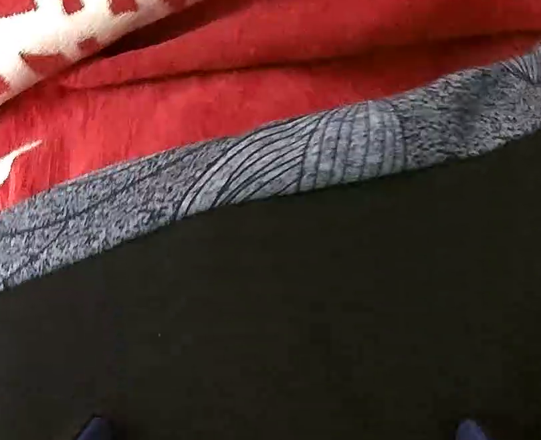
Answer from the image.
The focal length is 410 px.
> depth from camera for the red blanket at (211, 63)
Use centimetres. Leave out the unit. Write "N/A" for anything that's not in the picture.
15.9
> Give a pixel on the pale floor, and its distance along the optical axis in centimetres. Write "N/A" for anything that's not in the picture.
N/A
